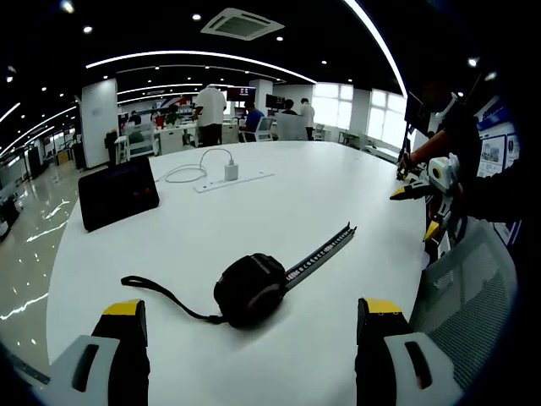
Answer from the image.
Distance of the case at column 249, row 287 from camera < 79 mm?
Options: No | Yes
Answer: No
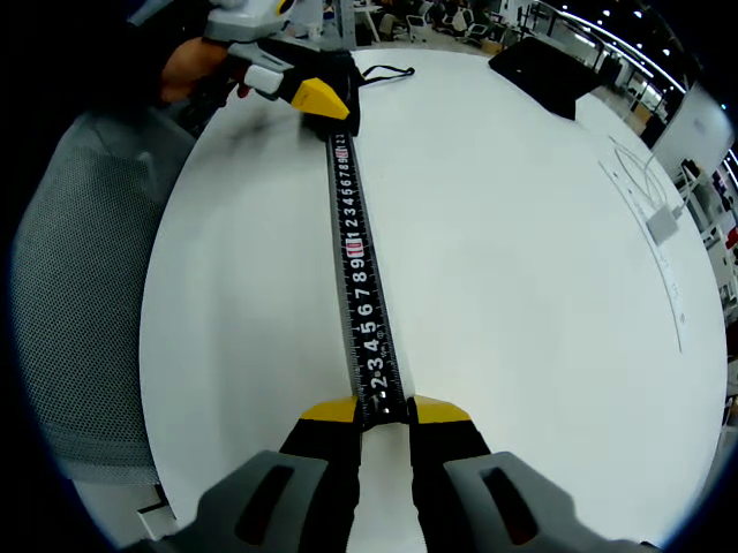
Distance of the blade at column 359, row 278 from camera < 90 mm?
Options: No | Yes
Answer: No
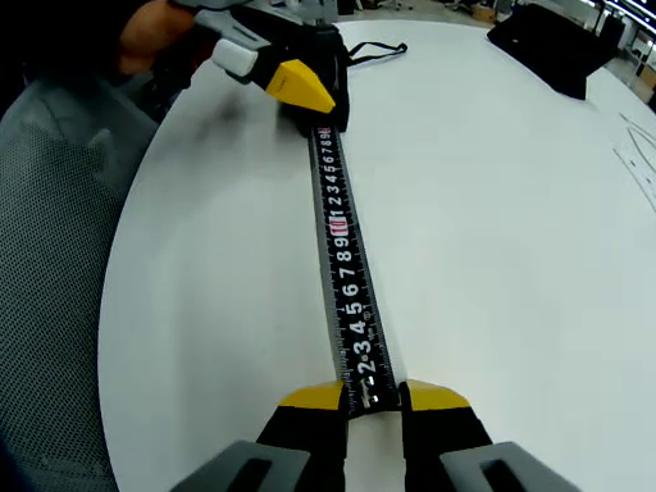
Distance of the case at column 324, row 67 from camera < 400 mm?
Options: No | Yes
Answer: Yes
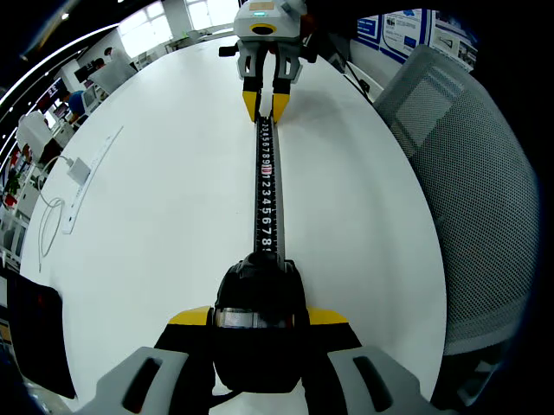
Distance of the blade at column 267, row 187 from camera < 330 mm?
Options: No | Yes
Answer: Yes
